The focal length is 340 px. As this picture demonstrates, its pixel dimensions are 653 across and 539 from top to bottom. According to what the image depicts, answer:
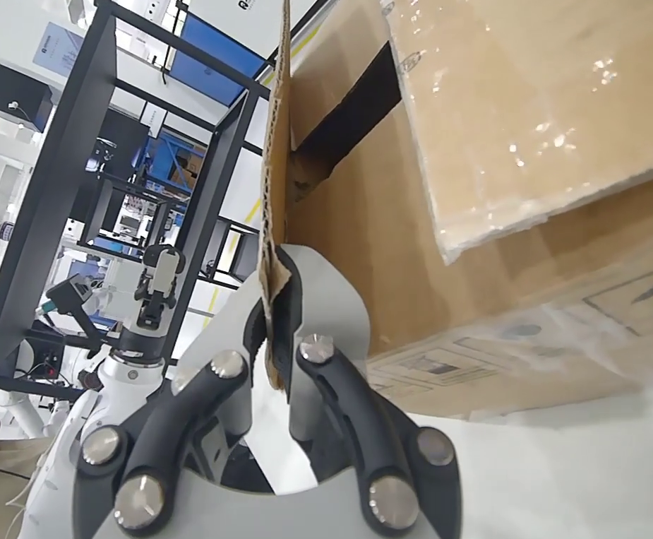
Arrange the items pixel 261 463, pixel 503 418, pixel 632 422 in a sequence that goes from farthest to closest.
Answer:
pixel 261 463, pixel 503 418, pixel 632 422

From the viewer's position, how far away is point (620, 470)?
0.645 feet

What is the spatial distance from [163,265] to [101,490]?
33.8 centimetres

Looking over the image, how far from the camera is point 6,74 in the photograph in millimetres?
2639

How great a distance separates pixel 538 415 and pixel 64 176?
882 mm

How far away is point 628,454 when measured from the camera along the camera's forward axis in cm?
19.6

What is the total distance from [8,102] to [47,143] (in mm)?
3485

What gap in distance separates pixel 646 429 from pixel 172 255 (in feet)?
1.301

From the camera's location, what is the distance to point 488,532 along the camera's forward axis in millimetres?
240

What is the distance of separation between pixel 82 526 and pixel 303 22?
11.026 ft

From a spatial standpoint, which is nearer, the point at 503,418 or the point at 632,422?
the point at 632,422

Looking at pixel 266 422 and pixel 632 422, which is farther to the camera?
pixel 266 422

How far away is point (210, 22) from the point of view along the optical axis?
295.0 cm

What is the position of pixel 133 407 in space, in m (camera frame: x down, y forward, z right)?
(0.169, 0.378, -0.229)

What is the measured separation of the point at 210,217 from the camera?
0.746 meters

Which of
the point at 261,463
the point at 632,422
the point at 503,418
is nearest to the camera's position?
the point at 632,422

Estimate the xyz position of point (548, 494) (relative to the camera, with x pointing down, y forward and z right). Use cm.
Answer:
(13.7, 22.0, 13.3)

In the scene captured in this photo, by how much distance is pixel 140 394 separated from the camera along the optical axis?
0.384 metres

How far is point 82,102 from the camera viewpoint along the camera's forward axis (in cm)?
63.3

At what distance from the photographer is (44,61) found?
2.722m

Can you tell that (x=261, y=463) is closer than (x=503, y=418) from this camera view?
No

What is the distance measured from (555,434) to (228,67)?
0.828 metres

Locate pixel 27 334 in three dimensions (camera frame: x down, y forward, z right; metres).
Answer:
(0.177, 0.775, -0.765)
